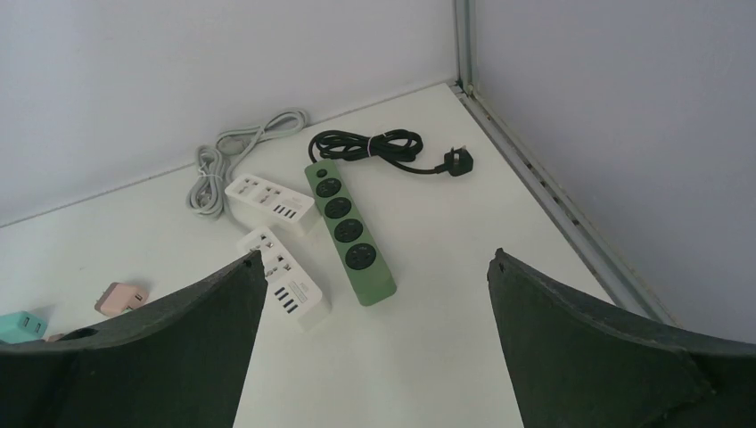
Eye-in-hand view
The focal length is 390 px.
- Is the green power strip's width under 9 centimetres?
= yep
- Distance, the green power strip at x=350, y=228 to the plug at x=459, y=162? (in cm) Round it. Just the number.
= 18
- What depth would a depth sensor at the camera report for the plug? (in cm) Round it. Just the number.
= 54
